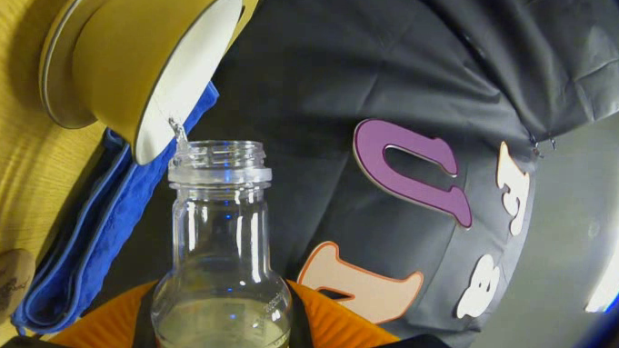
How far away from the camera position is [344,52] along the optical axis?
518mm

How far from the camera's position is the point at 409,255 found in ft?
2.030

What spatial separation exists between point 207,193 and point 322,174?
1.521 ft

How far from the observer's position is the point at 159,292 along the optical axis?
0.310 feet

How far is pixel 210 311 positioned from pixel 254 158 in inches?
2.49

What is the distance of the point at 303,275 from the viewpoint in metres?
0.523

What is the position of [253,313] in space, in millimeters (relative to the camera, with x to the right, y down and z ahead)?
(-16, 56, 91)

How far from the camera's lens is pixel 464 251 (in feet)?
2.246

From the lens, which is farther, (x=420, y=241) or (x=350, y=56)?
(x=420, y=241)

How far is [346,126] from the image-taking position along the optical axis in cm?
54.9

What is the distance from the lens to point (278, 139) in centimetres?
52.7

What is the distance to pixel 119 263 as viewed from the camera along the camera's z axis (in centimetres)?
41.4

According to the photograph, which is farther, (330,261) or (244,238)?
(330,261)

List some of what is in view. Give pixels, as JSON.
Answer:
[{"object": "saucer", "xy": [55, 46]}]

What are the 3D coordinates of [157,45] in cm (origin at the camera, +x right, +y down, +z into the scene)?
(-4.2, -4.2, 6.7)

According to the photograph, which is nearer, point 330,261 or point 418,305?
point 330,261

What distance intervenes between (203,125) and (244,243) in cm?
45.9

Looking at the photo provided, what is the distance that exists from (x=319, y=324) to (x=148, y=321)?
6.3 cm
